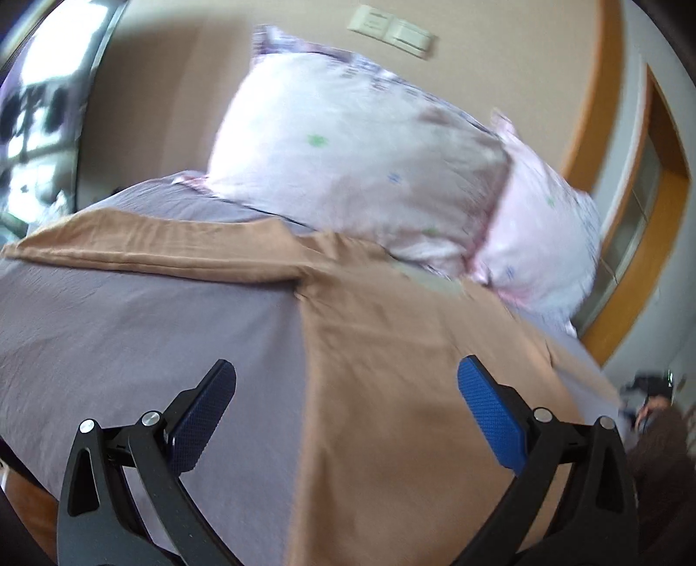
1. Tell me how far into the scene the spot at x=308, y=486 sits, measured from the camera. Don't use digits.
eleven centimetres
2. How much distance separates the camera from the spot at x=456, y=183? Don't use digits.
forty centimetres
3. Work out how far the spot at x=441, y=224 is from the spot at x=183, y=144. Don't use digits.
fifty-seven centimetres
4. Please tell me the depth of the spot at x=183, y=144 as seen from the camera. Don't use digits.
forty-seven centimetres
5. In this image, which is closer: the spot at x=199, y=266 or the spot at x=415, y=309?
the spot at x=199, y=266
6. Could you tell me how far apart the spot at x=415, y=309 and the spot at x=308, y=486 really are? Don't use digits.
twenty-five centimetres
